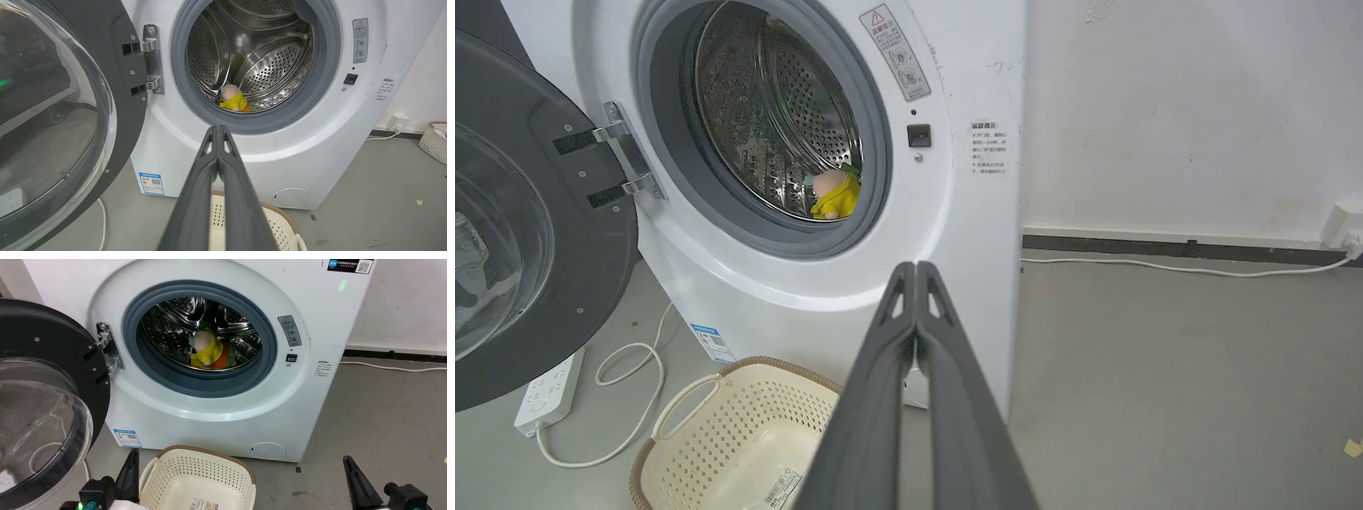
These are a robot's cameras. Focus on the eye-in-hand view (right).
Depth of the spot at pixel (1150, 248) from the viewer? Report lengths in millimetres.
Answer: 845
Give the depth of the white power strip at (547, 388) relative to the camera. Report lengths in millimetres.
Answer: 723
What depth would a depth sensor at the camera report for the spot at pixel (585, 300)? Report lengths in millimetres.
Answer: 471
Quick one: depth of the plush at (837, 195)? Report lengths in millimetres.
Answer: 612
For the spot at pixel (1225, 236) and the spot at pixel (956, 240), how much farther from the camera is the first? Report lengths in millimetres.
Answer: 398
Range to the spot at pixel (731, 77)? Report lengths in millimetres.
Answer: 510
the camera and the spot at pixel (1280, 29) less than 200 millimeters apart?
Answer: Nope.
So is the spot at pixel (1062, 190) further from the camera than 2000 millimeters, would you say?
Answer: Nope.
